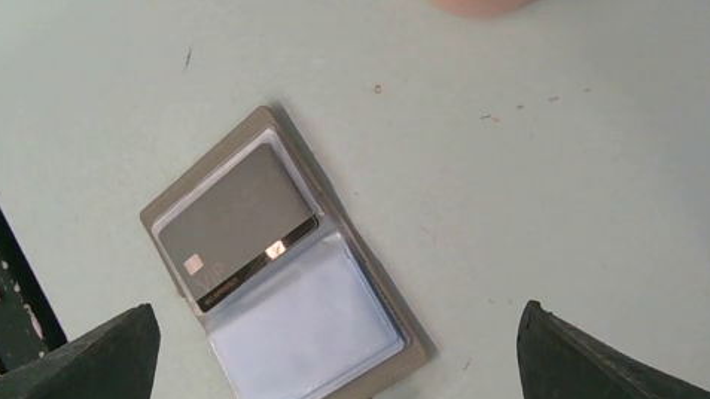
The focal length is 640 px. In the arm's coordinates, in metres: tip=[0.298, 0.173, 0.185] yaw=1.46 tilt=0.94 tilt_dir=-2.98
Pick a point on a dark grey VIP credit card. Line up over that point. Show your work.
Dark grey VIP credit card: at (246, 219)
Where the gripper would land: (461, 282)
Gap right in the picture ≈ -0.112 m
Gap up in the picture ≈ 0.032 m
Picture right, in the arm's axes = (cos(yaw), sin(yaw)) = (cos(1.46), sin(1.46)) = (0.111, 0.994)
Picture up, in the arm's axes = (-sin(yaw), cos(yaw)) = (-0.994, 0.111)
Move = gap right × picture right + gap up × picture up = -0.112 × (0.111, 0.994) + 0.032 × (-0.994, 0.111) = (-0.044, -0.108) m
New position = tip + move = (0.298, 0.173) + (-0.044, -0.108) = (0.254, 0.065) m
Length of the move = √((-0.044)² + (-0.108)²) = 0.117 m
Lined up before moving (within 0.02 m)? 0.117 ≥ 0.02, so no
